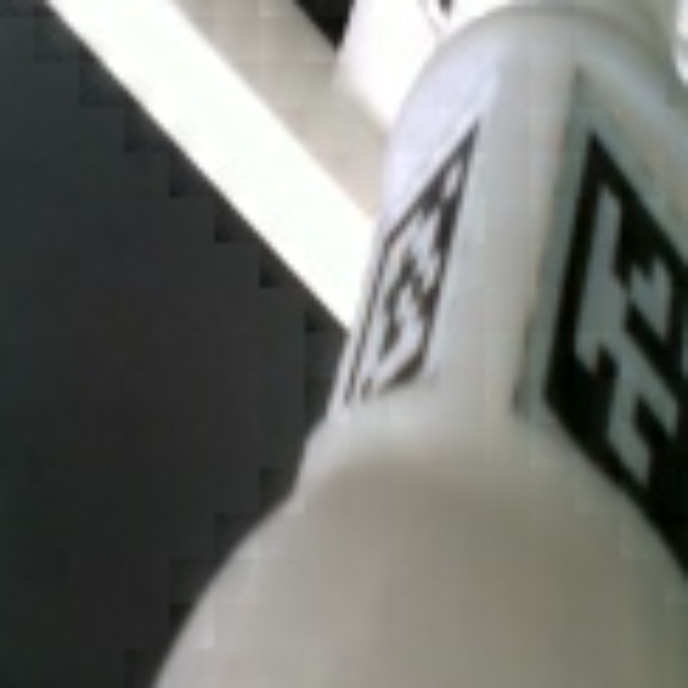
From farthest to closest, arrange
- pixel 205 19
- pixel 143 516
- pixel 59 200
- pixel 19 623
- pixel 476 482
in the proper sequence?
1. pixel 19 623
2. pixel 143 516
3. pixel 59 200
4. pixel 205 19
5. pixel 476 482

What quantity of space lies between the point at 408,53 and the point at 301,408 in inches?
3.59

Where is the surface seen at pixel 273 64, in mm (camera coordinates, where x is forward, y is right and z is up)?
(229, -18, 40)

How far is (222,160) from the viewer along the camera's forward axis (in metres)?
0.229

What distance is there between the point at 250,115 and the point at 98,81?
64 mm

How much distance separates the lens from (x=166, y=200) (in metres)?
0.271

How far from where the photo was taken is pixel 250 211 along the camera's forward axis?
0.231m

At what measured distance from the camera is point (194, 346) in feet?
0.947

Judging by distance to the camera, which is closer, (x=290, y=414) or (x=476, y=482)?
(x=476, y=482)

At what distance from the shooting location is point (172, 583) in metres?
0.333

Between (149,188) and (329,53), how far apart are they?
6.8cm

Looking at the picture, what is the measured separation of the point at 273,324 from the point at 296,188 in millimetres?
56

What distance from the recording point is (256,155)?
22.6 centimetres

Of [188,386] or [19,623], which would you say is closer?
[188,386]

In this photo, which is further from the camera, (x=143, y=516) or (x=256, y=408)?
(x=143, y=516)

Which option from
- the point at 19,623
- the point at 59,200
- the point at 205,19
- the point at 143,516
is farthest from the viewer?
the point at 19,623

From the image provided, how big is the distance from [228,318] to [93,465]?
73 millimetres

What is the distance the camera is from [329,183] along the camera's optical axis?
224 millimetres

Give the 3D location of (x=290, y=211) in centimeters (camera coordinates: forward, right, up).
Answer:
(22.8, -1.4, 1.9)

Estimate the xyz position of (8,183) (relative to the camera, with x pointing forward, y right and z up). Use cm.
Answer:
(28.4, -10.6, 2.9)

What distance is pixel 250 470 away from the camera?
302mm

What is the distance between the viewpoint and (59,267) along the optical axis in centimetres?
29.2

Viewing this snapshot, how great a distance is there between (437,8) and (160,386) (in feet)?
0.442
